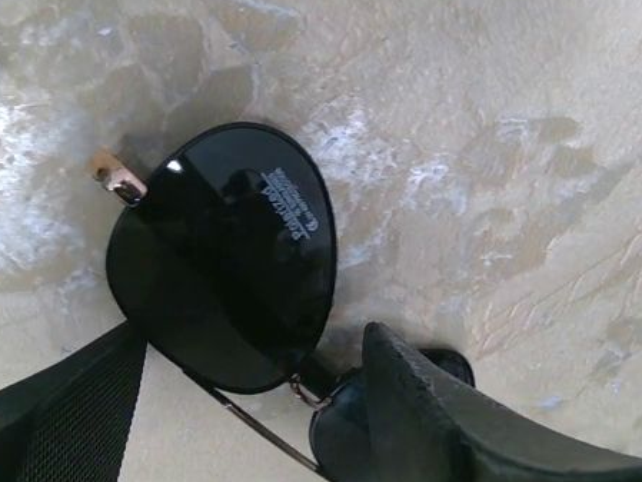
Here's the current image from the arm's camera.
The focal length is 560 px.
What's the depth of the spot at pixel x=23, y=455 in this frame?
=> The spot at pixel x=23, y=455 sits about 7.5 cm away.
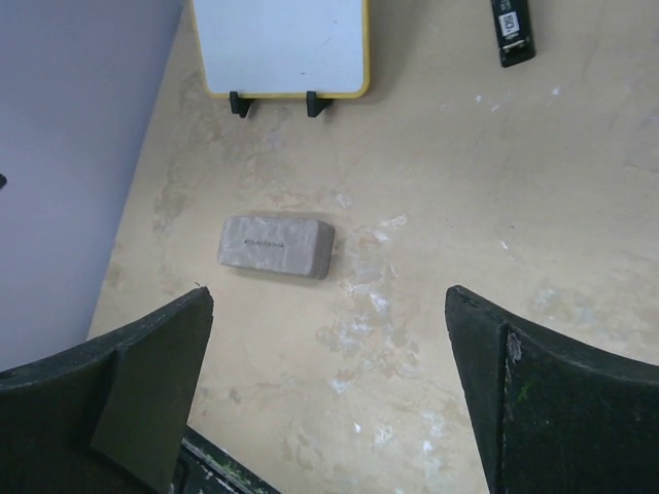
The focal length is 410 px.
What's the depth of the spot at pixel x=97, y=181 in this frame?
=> The spot at pixel x=97, y=181 sits about 73.7 cm away.
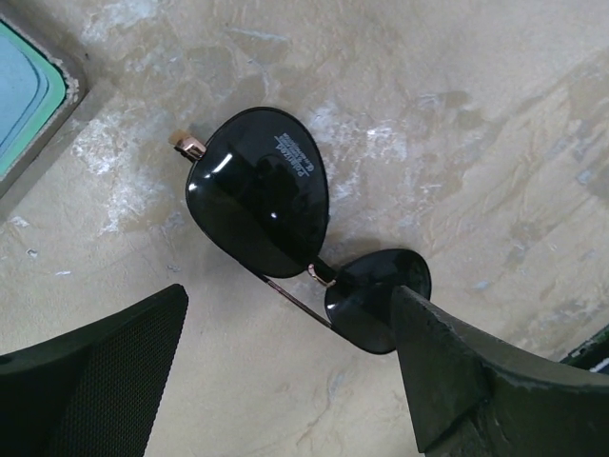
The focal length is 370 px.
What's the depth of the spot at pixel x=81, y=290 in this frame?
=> The spot at pixel x=81, y=290 sits about 15.8 cm away.
